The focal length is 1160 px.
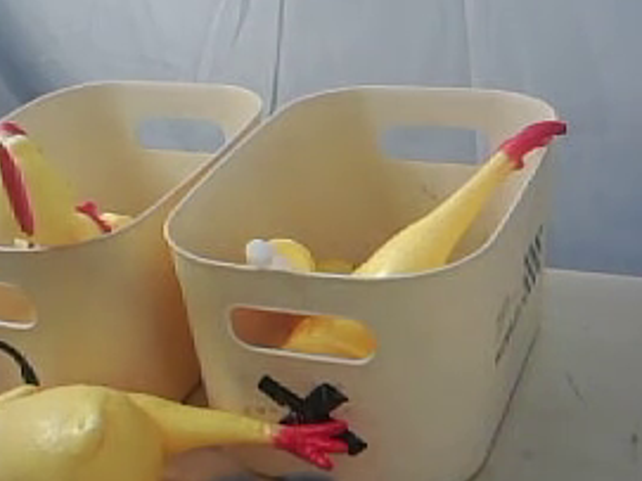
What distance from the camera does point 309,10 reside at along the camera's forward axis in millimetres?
986

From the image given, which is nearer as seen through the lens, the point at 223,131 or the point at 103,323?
the point at 103,323

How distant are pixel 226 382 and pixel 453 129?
0.816 feet

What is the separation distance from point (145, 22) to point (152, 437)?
57.4 centimetres

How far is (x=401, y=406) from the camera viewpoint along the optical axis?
58.3cm

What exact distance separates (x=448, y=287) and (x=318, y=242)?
0.24 meters

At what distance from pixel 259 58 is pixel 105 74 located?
0.618ft

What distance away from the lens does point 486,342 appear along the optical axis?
0.60 m

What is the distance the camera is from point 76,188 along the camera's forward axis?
0.84m

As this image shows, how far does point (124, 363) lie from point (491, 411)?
204 mm

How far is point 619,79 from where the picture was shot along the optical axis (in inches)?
34.84

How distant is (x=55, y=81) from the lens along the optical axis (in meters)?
1.17

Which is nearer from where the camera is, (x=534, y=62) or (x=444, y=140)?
(x=444, y=140)

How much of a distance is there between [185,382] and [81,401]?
0.13m

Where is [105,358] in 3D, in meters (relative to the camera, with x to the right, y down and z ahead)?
(-0.119, 0.066, 0.640)

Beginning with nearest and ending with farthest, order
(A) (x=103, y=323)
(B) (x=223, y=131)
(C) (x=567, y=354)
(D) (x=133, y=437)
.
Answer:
(D) (x=133, y=437)
(A) (x=103, y=323)
(C) (x=567, y=354)
(B) (x=223, y=131)

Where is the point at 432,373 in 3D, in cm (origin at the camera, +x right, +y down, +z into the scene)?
(5.5, 6.5, 57.5)

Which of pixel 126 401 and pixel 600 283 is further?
pixel 600 283

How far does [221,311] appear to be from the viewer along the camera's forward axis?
59.0 centimetres

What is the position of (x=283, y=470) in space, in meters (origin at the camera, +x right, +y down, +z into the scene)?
(-0.021, 0.124, 0.629)

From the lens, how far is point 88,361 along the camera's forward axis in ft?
2.08

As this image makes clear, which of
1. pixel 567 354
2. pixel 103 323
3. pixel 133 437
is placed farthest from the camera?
pixel 567 354

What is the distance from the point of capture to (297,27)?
1.00 metres
